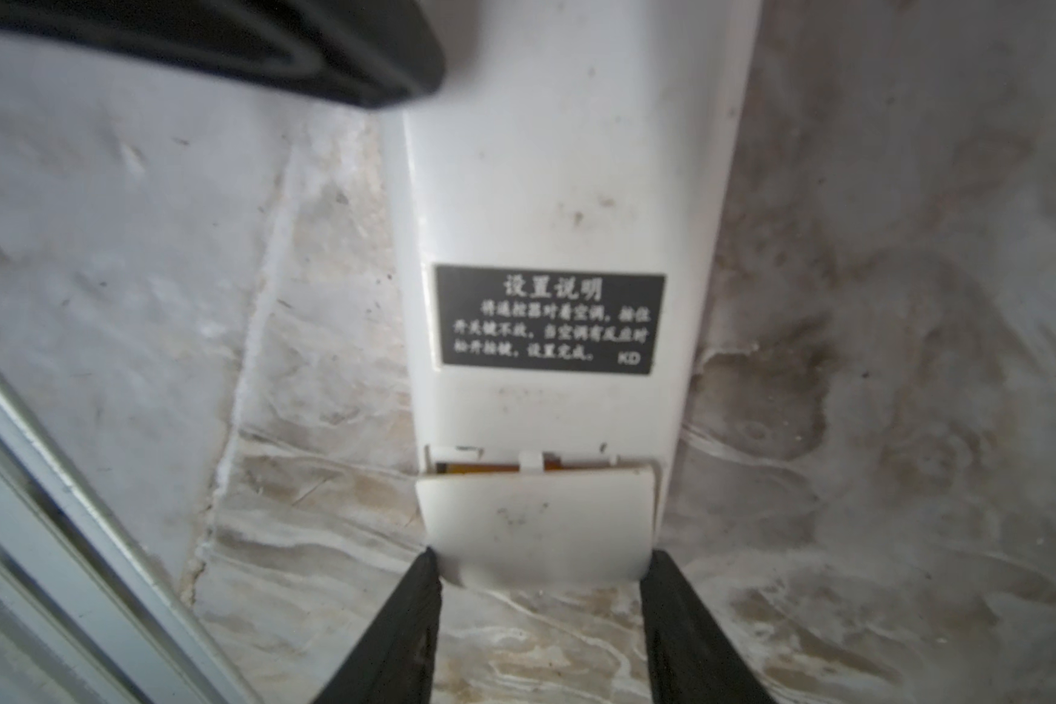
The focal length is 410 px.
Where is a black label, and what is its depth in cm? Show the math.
Location: (525, 320)
Endpoints: (439, 315), (657, 325)
Size in pixels = sqrt((657 - 439)^2 + (325 - 315)^2) = 218 px
Real size: about 3.6 cm
Distance = focal length * real size / size in pixels = 410 * 3.6 / 218 = 6.8 cm
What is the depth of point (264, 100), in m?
0.074
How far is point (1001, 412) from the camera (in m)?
0.093
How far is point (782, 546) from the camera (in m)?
0.111
